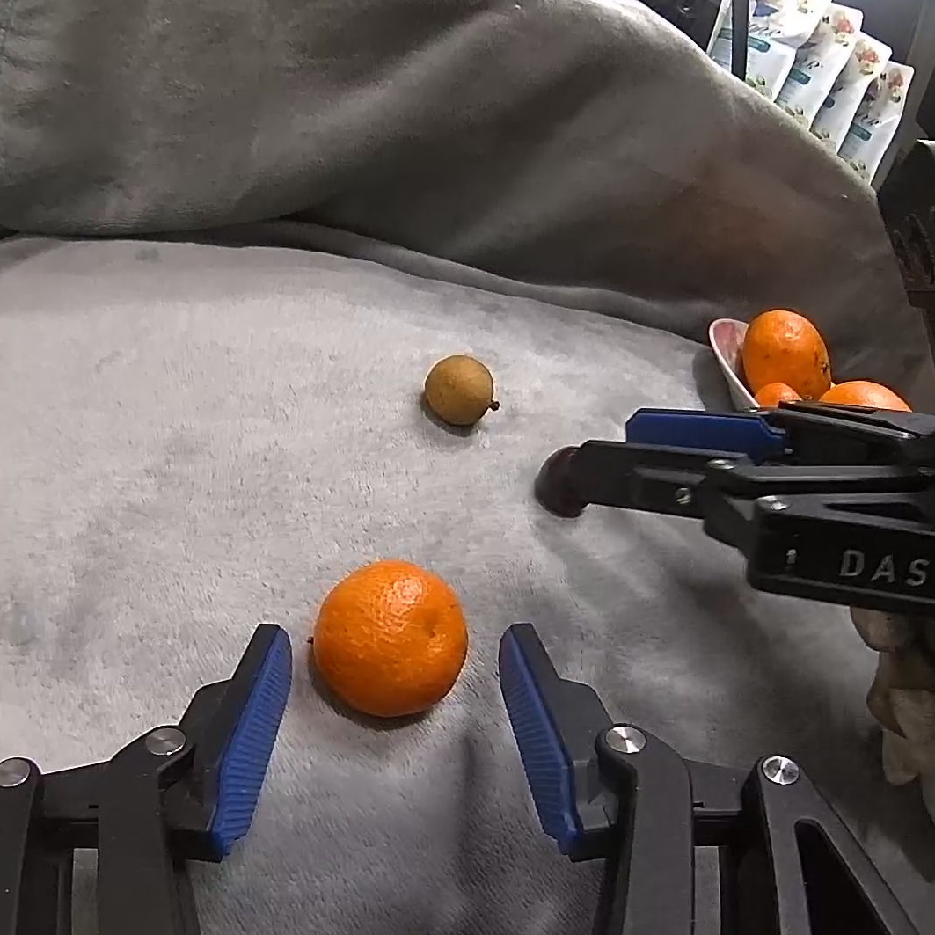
Query: How wide should I open the fingers to get around the big orange at 389,633? Answer in a sentence.
Result: I'd say 3.6 centimeters.
